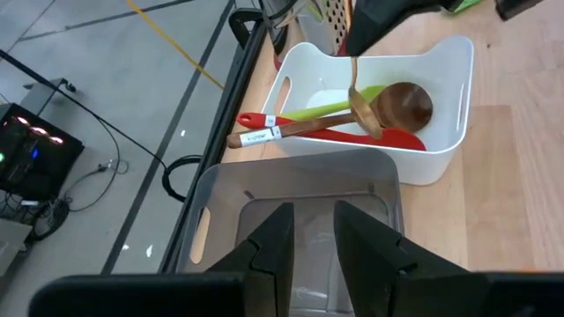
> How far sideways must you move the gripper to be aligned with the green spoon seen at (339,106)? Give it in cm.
Right by 5.1 centimeters
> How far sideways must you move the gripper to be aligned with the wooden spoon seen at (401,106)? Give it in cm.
Right by 11.8 centimeters
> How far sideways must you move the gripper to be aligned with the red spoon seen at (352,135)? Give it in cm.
Right by 5.8 centimeters
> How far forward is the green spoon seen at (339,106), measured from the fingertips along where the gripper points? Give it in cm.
22.4 centimeters
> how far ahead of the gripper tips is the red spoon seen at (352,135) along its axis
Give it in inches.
7.2 inches
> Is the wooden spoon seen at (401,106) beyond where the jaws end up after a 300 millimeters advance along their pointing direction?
No
